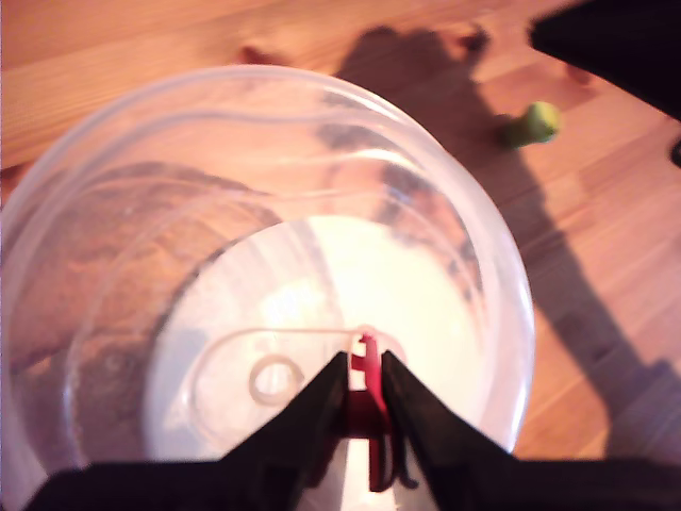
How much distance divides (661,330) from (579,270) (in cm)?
10.3

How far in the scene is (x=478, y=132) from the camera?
36.1 centimetres

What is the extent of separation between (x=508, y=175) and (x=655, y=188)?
0.540ft

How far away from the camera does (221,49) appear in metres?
0.290

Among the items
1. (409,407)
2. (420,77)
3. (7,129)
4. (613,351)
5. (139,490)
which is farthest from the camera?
(613,351)

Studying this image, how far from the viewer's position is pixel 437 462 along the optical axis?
0.077 meters

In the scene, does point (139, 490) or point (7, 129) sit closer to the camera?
point (139, 490)

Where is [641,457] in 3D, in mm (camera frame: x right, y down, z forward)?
(234, 156, 392)

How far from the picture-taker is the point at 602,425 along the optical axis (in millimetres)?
379

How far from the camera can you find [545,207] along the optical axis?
379 millimetres

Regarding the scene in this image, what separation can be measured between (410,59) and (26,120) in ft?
0.787

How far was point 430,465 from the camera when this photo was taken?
7.8 cm

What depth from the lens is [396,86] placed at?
336 millimetres

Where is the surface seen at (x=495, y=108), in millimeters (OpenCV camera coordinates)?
(109, -120, 369)

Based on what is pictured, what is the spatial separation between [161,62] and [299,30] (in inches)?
3.55

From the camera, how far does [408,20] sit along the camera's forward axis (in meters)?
0.345

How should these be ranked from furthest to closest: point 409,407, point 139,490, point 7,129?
point 7,129 → point 409,407 → point 139,490

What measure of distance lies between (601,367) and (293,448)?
37.0cm

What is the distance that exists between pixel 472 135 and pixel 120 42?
0.237 meters

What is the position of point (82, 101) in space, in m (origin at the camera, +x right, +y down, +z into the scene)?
(-0.144, -0.087, 0.258)

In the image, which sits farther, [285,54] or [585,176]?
[585,176]

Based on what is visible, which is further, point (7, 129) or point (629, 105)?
point (629, 105)

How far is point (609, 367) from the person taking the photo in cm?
38.8
